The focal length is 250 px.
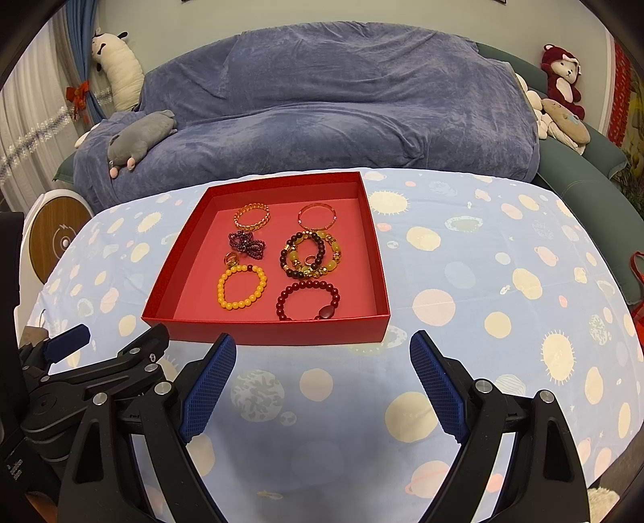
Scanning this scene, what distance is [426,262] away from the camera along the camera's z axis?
286mm

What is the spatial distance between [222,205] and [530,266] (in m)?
0.486

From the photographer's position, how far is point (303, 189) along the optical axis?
36.5 centimetres

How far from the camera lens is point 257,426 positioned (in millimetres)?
181

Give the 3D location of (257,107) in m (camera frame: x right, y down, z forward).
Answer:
(-0.325, -0.810, 1.017)

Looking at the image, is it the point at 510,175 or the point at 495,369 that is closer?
the point at 495,369

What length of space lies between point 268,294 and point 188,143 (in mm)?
941

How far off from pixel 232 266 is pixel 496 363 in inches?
12.60

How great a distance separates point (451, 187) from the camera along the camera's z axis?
39.6 cm

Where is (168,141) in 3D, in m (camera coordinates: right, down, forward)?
(-0.744, -0.618, 0.908)

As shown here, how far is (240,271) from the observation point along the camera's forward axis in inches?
11.72

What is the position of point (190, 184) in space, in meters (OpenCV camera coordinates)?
(-0.521, -0.338, 0.843)

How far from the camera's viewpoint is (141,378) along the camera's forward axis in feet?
0.266

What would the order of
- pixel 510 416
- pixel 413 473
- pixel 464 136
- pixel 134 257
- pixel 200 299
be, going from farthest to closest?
pixel 464 136 → pixel 134 257 → pixel 200 299 → pixel 413 473 → pixel 510 416

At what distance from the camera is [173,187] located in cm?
84.1

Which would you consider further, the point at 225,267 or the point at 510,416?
the point at 225,267

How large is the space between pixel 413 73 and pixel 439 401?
1.358 metres

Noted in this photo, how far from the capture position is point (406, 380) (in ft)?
0.654

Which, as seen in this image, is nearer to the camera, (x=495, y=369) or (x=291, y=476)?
(x=291, y=476)

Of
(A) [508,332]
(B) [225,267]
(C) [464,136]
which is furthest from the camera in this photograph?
(C) [464,136]

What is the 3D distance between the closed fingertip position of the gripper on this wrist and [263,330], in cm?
9.2

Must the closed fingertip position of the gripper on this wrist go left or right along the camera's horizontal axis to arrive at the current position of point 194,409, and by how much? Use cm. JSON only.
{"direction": "left", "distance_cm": 4.3}

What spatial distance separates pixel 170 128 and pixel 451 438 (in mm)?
1540

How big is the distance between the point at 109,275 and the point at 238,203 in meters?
0.272

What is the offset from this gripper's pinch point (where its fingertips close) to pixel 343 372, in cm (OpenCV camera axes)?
(1.7, 5.5, 8.1)

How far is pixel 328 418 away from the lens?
0.605ft

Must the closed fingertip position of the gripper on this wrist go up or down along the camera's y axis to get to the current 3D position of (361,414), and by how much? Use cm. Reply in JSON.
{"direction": "down", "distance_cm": 8.5}
